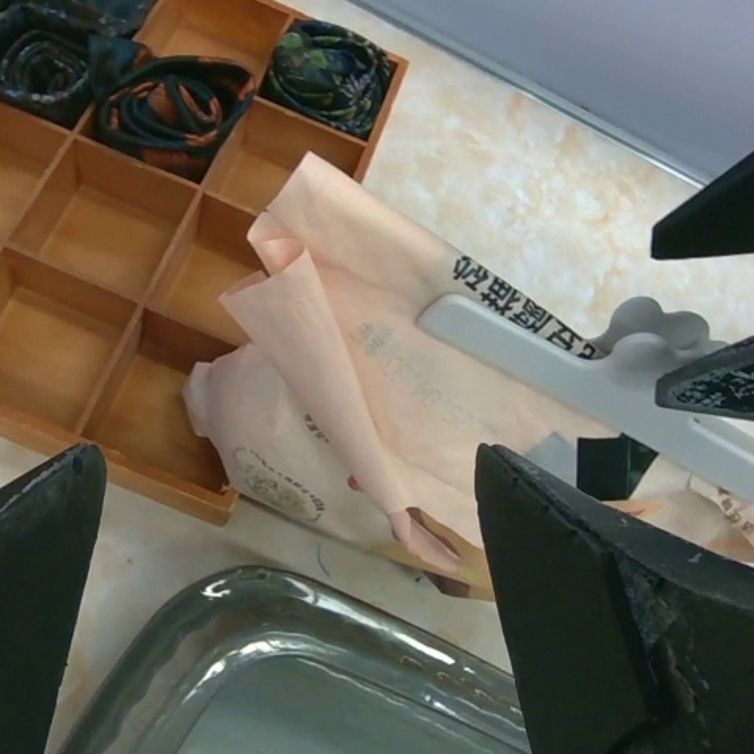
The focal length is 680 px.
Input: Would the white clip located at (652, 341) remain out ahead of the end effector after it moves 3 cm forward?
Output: Yes.
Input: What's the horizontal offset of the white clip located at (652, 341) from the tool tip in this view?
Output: 11.4 cm right or so.
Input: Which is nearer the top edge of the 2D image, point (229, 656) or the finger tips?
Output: The finger tips are closer to the top edge than point (229, 656).
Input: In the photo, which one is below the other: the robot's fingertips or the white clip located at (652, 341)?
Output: In the photo, the robot's fingertips are below the white clip located at (652, 341).
